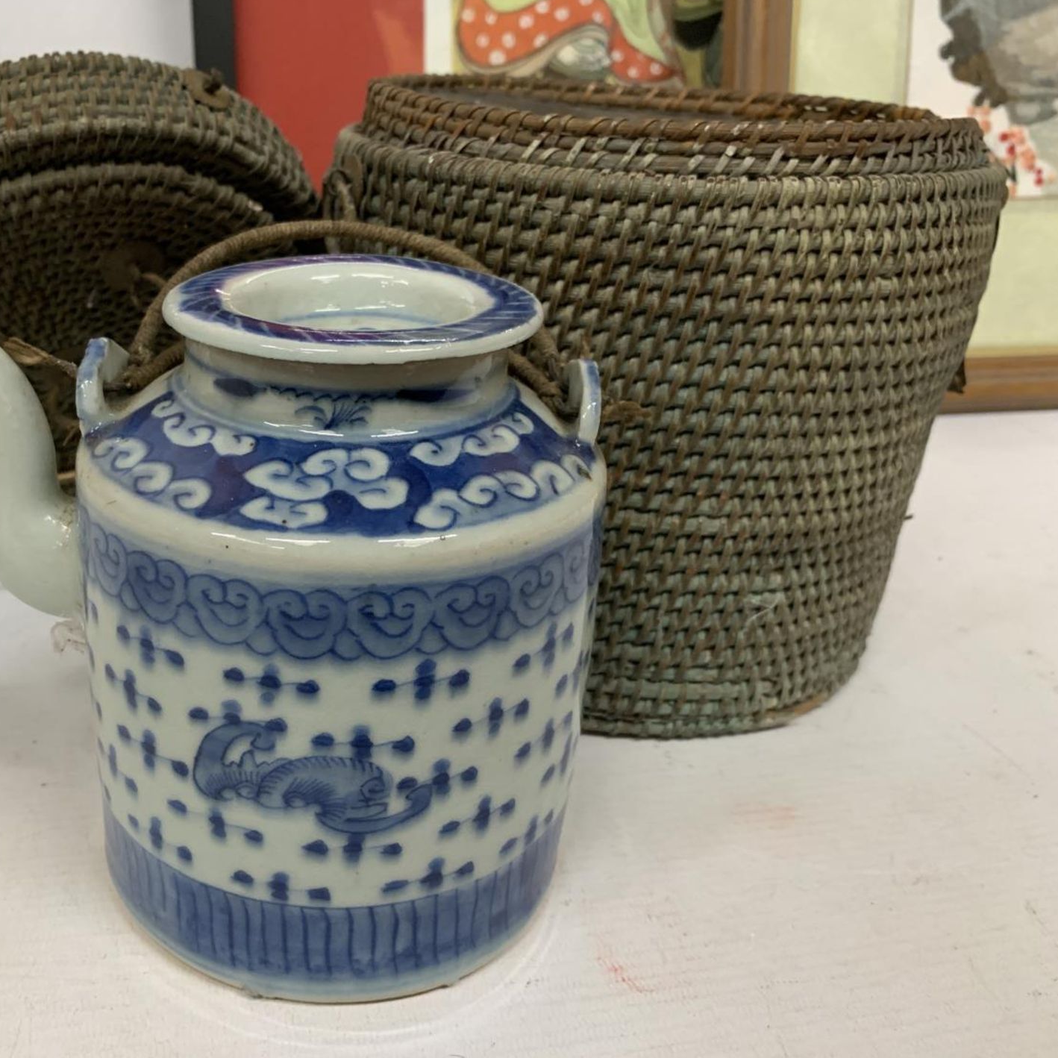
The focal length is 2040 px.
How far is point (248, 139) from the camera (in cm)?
58.0
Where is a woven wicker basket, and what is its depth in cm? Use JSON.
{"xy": [716, 346], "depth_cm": 54.2}
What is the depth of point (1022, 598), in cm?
69.2
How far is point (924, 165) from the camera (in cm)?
55.1
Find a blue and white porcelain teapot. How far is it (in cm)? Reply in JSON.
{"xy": [318, 611], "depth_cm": 44.8}
